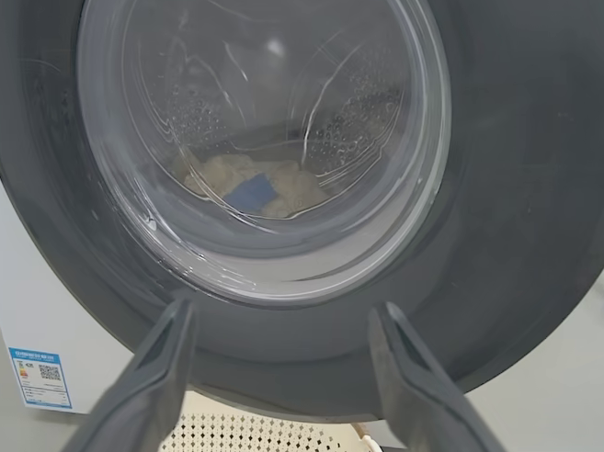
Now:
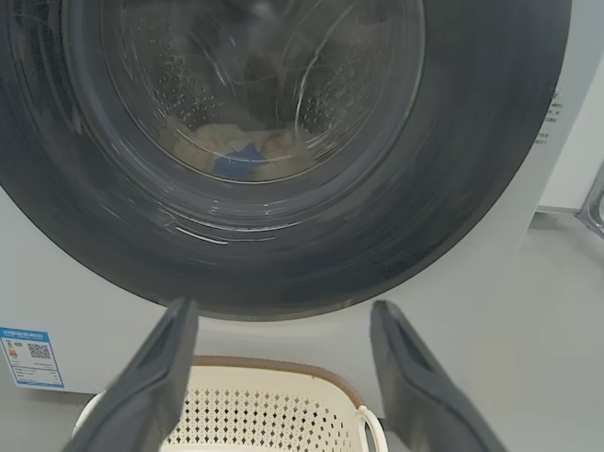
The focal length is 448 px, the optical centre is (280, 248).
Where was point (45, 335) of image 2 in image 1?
[56, 357]
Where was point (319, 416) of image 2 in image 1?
[323, 444]
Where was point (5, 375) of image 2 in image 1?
[13, 394]
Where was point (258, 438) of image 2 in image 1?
out of view
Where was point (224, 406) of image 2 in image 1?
[229, 431]
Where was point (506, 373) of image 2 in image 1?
[508, 403]
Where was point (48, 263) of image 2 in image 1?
[62, 287]
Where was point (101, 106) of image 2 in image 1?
[121, 140]
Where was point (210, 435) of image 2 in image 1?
out of view
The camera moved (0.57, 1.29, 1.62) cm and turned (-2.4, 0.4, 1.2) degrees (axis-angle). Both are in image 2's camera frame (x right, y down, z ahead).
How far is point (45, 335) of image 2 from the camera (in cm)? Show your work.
Same point in image 1: (56, 357)
Lens distortion: small
Corrected for the turn = (56, 357) rotated by (2.4, -0.4, -1.2) degrees = (56, 342)
Shift in x = 56 - 45 = 11 px
Pixels from centre = 56 - 280 = -224 px
Depth = (focal length × move right - pixels from centre × move ahead) / shift = (448 × 0.57 - (-224) × 1.62) / 11 = (255.36 - (-362.88)) / 11 = 618.24 / 11 = 56.2 cm
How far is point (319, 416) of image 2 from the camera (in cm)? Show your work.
Same point in image 1: (323, 444)
Lens distortion: small
Corrected for the turn = (323, 444) rotated by (2.4, -0.4, -1.2) degrees = (323, 421)
Shift in y = 421 - 416 = 5 px, too small to triangulate
Depth by eye ≈ 55.0 cm
